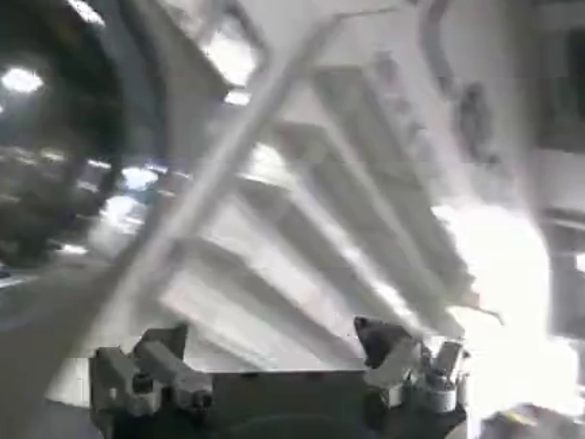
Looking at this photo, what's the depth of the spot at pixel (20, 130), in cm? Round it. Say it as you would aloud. sixty-nine centimetres
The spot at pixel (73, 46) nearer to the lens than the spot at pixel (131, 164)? yes
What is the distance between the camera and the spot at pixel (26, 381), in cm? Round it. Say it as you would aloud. seventy-four centimetres
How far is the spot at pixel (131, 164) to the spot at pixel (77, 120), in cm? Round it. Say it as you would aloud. twelve centimetres
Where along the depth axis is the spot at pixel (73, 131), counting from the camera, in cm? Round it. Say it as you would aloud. seventy-four centimetres
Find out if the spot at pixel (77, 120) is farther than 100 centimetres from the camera no
